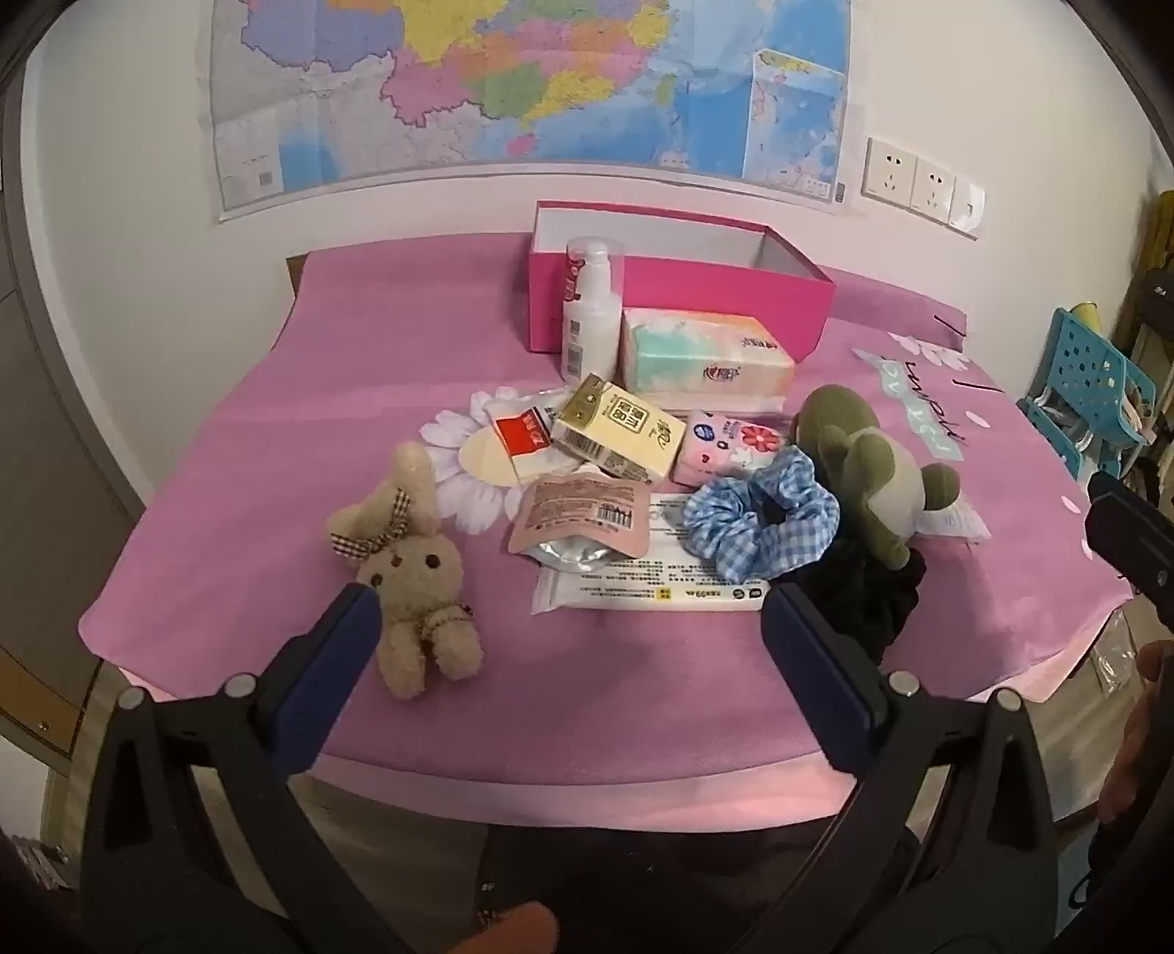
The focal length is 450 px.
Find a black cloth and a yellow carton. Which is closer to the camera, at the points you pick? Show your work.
Black cloth: pixel (866, 601), depth ≈ 18.1 cm
Yellow carton: pixel (605, 425), depth ≈ 26.8 cm
Compare the depths: 18.1 < 26.8
Answer: black cloth
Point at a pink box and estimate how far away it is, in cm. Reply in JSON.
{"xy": [731, 282], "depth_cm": 34.1}
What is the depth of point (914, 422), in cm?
34.0
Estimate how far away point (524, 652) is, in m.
0.20
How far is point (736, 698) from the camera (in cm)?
17.5
